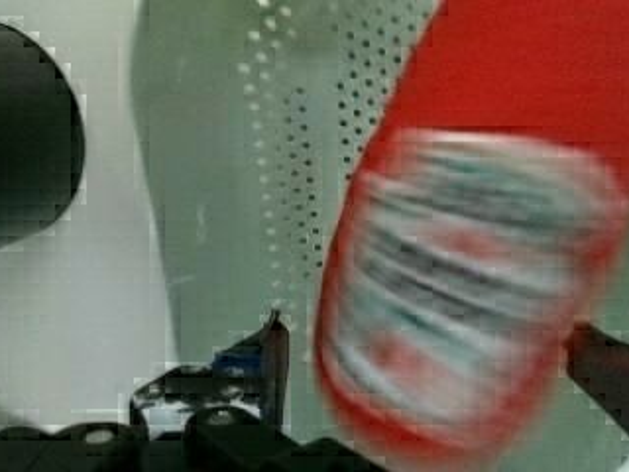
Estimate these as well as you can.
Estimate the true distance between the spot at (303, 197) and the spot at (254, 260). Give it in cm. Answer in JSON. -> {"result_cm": 4}
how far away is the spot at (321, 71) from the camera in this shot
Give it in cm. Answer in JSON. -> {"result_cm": 28}
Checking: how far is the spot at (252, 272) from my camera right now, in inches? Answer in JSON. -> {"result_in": 11}
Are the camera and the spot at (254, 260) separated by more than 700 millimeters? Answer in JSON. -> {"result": false}
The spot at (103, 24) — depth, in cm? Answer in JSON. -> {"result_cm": 28}
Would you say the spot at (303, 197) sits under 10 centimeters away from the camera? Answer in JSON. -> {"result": false}
